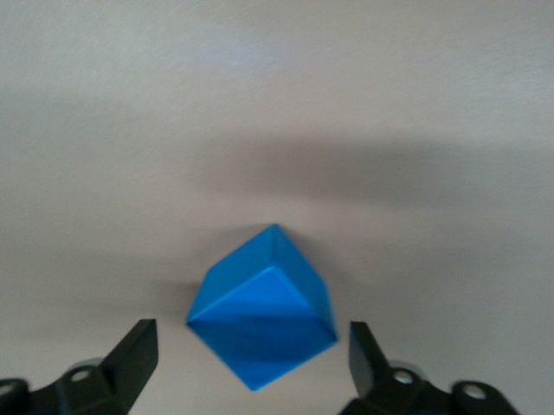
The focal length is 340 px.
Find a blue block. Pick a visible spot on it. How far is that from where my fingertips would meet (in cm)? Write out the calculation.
Where the fingertips would meet: at (257, 330), depth: about 16.4 cm
Blue block: at (260, 311), depth: about 14.1 cm
Forward = object depth - fingertip depth = 14.1 - 16.4 = -2.3 cm
Right of the fingertips: about 0.3 cm
Down from the fingertips: about -1.6 cm
Total distance = sqrt(forward^2 + right^2 + down^2) = sqrt((-2.3)^2 + 0.3^2 + (-1.6)^2) = 2.8 cm
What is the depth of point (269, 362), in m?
0.150
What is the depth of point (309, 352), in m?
0.148
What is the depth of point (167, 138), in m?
0.166
